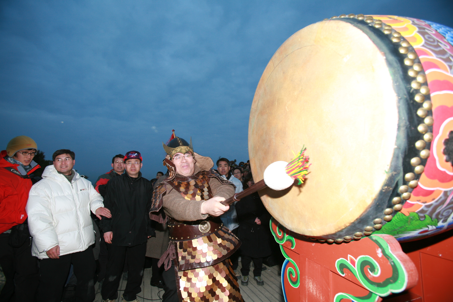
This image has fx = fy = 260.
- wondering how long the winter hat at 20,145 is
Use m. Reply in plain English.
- Somewhere around 0.27m.
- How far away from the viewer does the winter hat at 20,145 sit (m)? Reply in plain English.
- About 2.43m from the camera.
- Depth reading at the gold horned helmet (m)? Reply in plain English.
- That's 2.12m.
